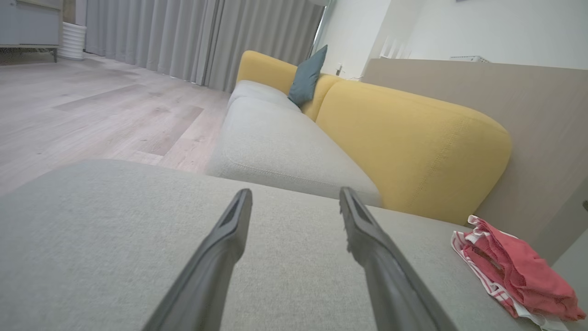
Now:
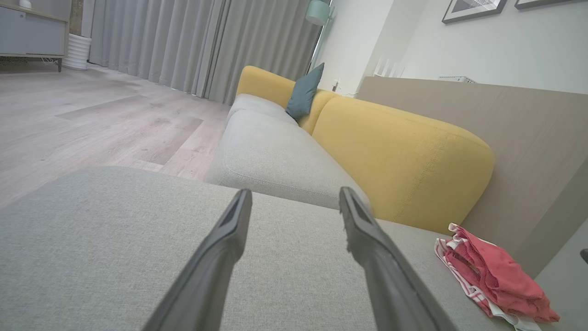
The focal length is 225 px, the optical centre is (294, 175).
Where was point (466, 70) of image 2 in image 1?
[479, 49]
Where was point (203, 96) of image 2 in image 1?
[203, 84]
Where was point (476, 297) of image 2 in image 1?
[498, 295]
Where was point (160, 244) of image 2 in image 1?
[150, 248]
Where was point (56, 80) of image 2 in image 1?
[52, 70]
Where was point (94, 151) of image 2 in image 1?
[92, 142]
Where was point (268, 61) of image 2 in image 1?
[269, 45]
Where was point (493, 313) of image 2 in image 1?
[518, 314]
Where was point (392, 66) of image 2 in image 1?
[399, 47]
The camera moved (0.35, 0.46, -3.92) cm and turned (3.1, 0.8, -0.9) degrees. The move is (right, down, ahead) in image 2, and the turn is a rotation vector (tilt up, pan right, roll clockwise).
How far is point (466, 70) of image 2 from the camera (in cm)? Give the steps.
Same point in image 1: (479, 49)
Lens distortion: too large to triangulate
Estimated depth ~ 127.7 cm
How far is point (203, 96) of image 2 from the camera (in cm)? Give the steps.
Same point in image 1: (203, 84)
Lens distortion: small
With the camera's turn undone = (203, 84) rotated by (-3.1, -0.8, 0.9) degrees = (203, 96)
Disparity in x = 203 - 203 = 0 px, too small to triangulate
Estimated depth ~ 344.1 cm
